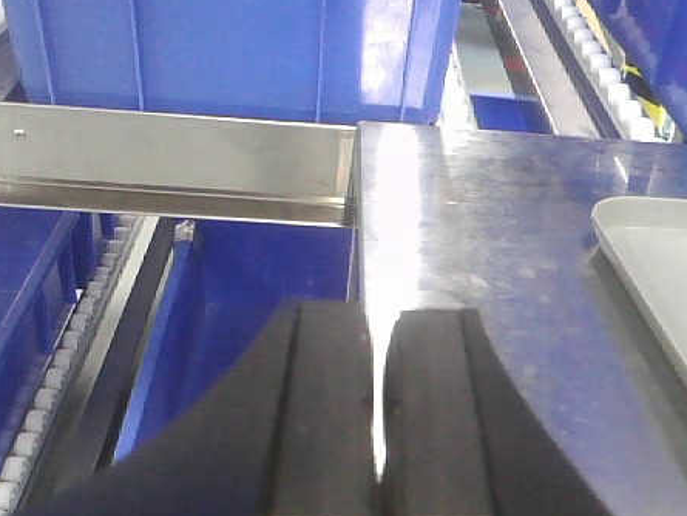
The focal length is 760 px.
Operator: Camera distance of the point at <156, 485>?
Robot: About 74 millimeters.
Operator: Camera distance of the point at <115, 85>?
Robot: About 571 millimeters.
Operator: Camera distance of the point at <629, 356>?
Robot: About 347 millimeters.
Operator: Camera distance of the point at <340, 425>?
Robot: About 90 millimeters.
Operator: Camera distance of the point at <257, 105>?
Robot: About 582 millimeters.
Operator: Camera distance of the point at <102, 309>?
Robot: About 1228 millimeters.
